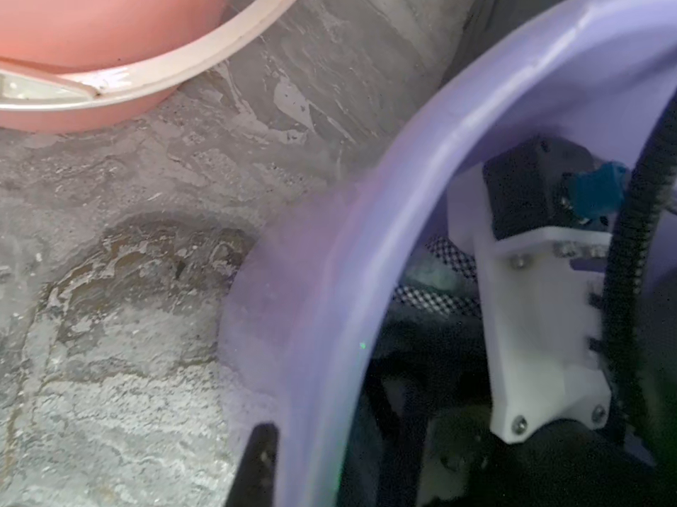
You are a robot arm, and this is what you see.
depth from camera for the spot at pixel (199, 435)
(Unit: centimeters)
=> It's roughly 23.5 centimeters from the lens.
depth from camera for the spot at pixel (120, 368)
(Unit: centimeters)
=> It's roughly 22.3 centimeters from the lens.
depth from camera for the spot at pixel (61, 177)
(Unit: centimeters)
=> It's roughly 21.9 centimeters from the lens.
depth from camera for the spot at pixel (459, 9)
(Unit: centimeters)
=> It's roughly 33.9 centimeters from the lens.
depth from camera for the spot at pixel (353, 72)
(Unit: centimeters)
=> It's roughly 29.5 centimeters from the lens.
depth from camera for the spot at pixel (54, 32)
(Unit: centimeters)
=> It's roughly 11.9 centimeters from the lens.
